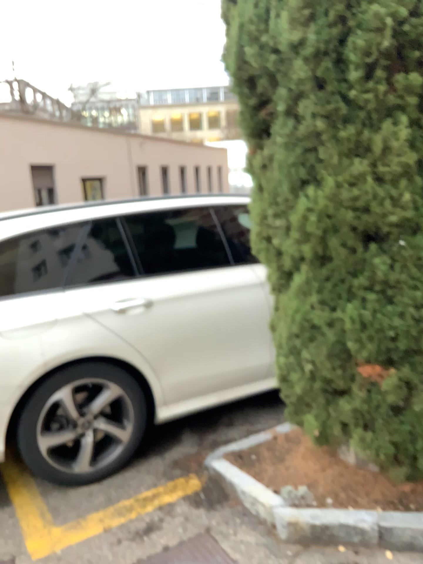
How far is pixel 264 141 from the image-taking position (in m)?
1.91

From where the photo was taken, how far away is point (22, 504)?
2389 mm

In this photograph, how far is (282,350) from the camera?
2160mm

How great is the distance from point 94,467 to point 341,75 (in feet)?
7.20

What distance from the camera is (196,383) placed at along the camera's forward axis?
2.75m

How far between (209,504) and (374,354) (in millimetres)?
1077

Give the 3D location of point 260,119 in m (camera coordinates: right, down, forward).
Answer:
(0.19, -0.62, 1.88)

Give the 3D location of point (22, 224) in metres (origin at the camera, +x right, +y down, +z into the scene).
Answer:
(-0.99, -0.27, 2.52)

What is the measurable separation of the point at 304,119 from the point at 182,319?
1.34 meters

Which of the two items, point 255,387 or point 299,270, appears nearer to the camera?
point 299,270

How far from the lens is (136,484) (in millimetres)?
2459

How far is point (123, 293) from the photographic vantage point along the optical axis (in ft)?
8.38

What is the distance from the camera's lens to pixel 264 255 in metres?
2.11

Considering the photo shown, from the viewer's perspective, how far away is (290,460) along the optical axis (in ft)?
7.90

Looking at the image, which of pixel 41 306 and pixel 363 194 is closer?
pixel 363 194

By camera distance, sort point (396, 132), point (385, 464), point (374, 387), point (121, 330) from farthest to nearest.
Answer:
point (121, 330) → point (385, 464) → point (374, 387) → point (396, 132)

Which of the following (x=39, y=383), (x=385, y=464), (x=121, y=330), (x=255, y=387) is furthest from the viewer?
(x=255, y=387)

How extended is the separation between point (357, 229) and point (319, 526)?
1152 mm

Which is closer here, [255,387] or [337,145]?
[337,145]

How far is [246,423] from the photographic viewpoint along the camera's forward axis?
3.02 m

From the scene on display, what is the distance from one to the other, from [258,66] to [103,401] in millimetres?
1776

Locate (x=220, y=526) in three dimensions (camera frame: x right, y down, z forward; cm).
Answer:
(4, 109, 208)

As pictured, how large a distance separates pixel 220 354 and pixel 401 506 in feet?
3.90
